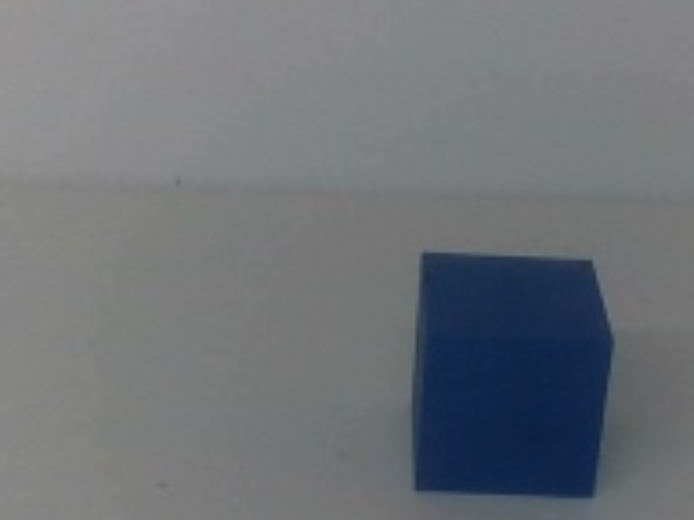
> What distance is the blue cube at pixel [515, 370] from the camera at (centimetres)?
Roughly 43.6 centimetres
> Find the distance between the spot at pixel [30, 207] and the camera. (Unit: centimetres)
Roughly 64.4 centimetres
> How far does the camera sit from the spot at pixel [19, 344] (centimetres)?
Roughly 53.9 centimetres
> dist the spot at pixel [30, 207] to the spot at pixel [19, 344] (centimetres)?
Roughly 11.6 centimetres
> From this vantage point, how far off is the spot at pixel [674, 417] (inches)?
Roughly 19.7 inches
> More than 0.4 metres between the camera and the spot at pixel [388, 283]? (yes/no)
Yes
